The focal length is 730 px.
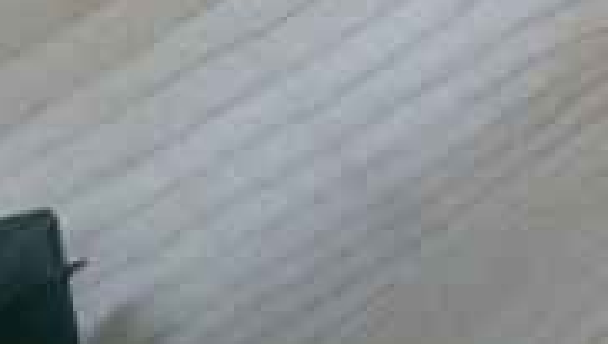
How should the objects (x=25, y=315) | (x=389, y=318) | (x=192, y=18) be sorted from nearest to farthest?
(x=25, y=315) < (x=389, y=318) < (x=192, y=18)

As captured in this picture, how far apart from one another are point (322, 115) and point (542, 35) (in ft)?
0.124

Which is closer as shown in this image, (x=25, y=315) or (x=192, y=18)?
(x=25, y=315)

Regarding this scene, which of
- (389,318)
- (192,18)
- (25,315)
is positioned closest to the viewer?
(25,315)

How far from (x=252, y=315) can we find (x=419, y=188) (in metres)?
0.030

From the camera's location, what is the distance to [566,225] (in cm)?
9.9

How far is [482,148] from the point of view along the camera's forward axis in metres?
0.106

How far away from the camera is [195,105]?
0.372 feet

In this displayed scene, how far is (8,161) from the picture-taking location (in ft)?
0.365

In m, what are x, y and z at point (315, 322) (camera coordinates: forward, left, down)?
(0.095, -0.002, 0.020)

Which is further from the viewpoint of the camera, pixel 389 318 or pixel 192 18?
pixel 192 18

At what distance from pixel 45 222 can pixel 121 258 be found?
0.021 metres

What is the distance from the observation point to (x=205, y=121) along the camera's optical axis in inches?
4.41

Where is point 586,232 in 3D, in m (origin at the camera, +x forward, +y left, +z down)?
(0.098, -0.040, 0.008)

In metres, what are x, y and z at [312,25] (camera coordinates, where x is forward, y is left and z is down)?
(0.119, -0.002, -0.023)

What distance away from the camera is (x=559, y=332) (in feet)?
0.301

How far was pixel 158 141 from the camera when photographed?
11.1cm

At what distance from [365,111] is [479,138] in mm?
18

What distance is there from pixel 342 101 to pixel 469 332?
0.132 feet

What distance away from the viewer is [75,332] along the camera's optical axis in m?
0.085

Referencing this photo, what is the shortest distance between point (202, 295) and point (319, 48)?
44mm

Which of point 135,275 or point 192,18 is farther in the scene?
point 192,18

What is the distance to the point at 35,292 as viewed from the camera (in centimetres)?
7.6
